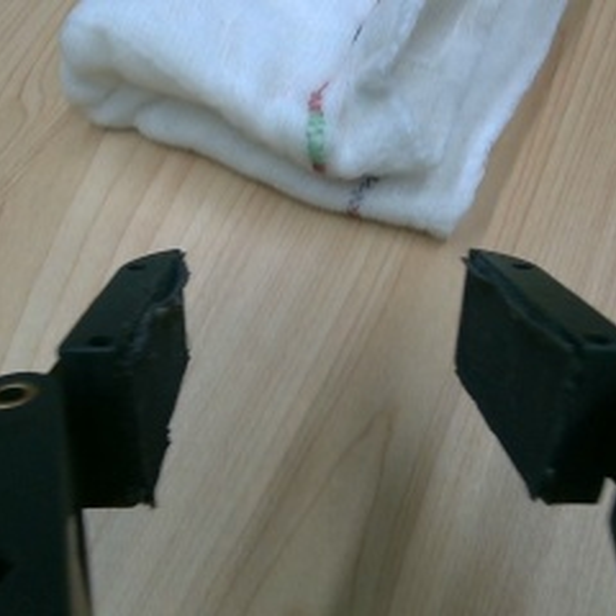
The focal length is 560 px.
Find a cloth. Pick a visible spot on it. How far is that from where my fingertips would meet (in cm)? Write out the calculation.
Where the fingertips would meet: at (312, 284), depth ≈ 10.8 cm
Cloth: at (257, 78), depth ≈ 15.1 cm
Forward = object depth - fingertip depth = 15.1 - 10.8 = 4.3 cm
Right of the fingertips ≈ -1.3 cm
Down from the fingertips ≈ -5.8 cm
Distance = sqrt(forward^2 + right^2 + down^2) = sqrt(4.3^2 + (-1.3)^2 + (-5.8)^2) = 7.3 cm
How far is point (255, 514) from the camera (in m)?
0.129
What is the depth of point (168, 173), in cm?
17.4
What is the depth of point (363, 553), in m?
0.123
